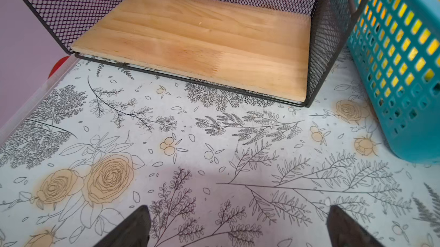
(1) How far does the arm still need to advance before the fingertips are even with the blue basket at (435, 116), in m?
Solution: About 0.042 m
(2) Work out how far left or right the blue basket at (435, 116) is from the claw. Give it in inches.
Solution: 5.2 in right
